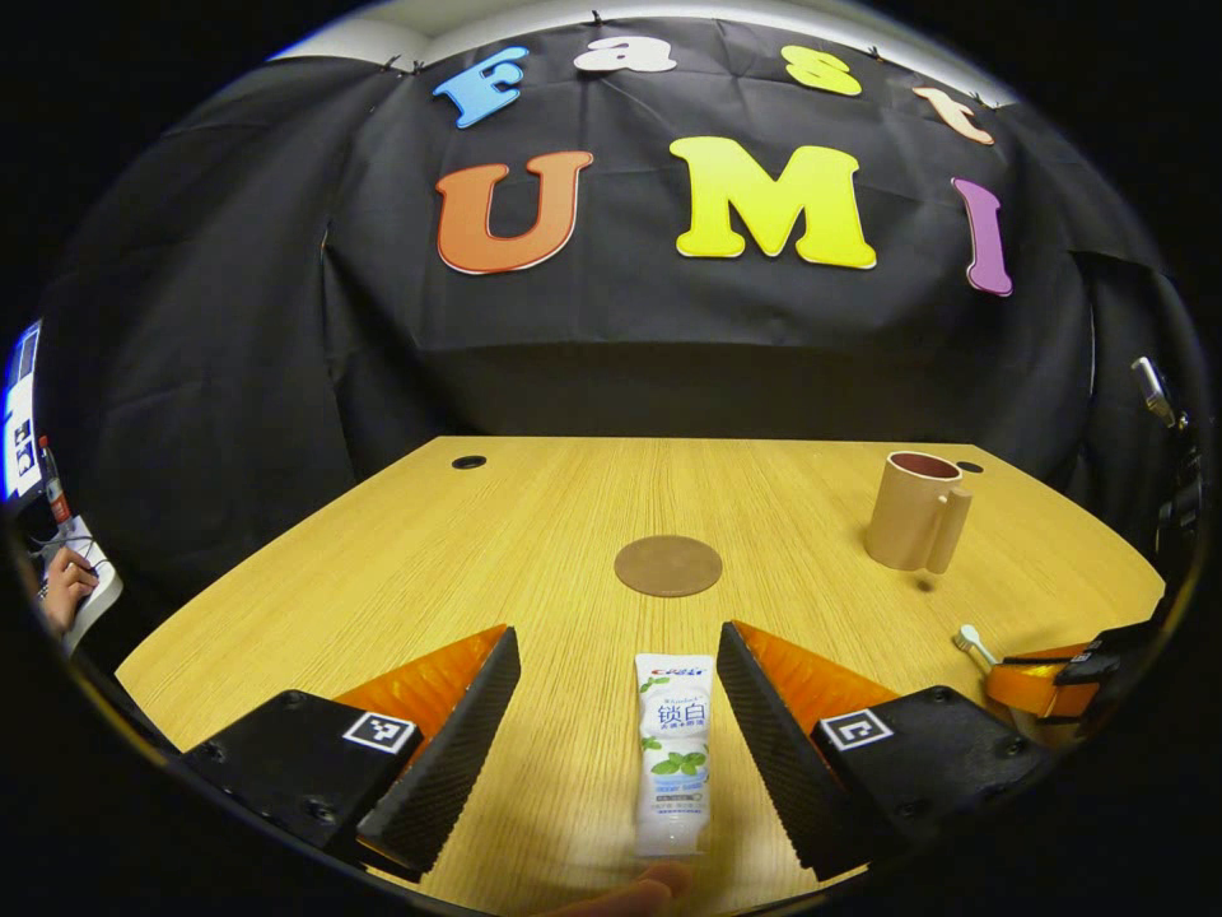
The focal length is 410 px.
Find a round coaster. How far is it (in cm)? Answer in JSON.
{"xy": [666, 566], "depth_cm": 30.7}
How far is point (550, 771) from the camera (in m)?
0.14
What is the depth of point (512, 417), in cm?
63.3
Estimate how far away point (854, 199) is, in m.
0.45
